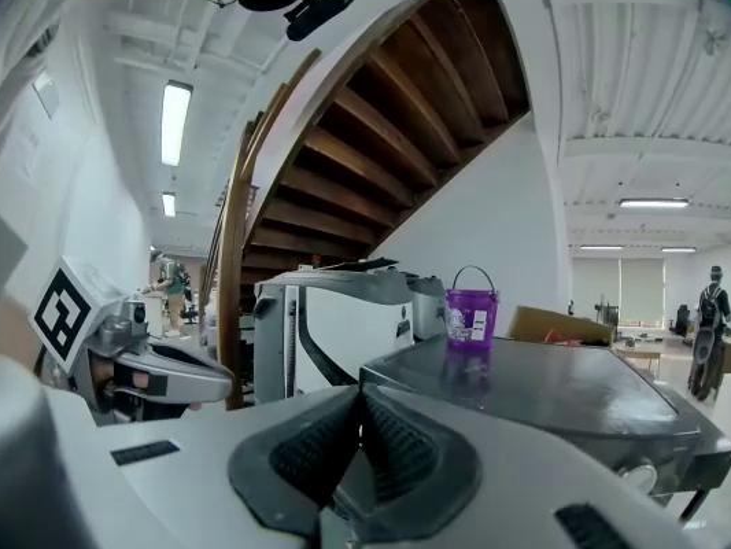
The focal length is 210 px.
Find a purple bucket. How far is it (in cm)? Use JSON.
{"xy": [471, 310], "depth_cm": 54.4}
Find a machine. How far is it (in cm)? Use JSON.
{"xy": [321, 323], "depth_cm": 68.5}
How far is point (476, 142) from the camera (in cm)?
141.3
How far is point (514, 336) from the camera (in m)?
0.92
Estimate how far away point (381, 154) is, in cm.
129.9
